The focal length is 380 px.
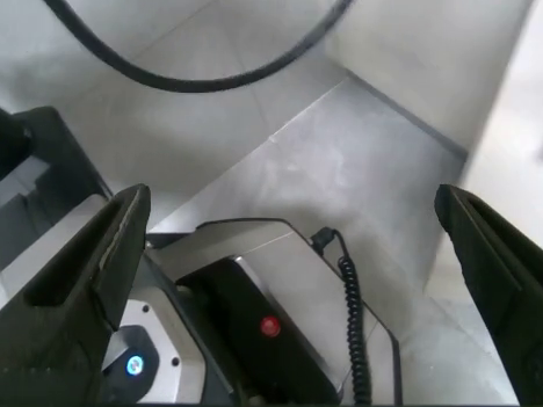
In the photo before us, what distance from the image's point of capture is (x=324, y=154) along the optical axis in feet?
3.040

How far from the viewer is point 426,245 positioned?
76.4 centimetres

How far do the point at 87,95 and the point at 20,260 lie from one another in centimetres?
33.4

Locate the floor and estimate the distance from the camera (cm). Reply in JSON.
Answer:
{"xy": [339, 169], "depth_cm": 89.9}

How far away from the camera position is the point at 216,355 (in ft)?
1.119

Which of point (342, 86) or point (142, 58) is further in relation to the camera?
point (342, 86)

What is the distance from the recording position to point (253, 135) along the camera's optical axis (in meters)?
0.934

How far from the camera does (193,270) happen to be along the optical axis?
576mm

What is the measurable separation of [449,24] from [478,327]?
1.694ft

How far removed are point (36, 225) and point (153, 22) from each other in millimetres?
371

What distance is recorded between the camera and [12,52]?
54.0 cm

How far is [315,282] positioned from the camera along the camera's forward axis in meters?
0.561

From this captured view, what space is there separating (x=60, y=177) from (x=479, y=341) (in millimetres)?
719

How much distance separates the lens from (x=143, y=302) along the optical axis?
0.345 meters

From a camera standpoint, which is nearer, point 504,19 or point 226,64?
point 504,19

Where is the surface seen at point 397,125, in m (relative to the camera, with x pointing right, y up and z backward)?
(0.292, 0.181, -0.883)

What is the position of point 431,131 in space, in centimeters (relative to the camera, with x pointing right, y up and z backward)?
(35.2, 15.9, -84.1)

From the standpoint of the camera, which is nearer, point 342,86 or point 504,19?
point 504,19
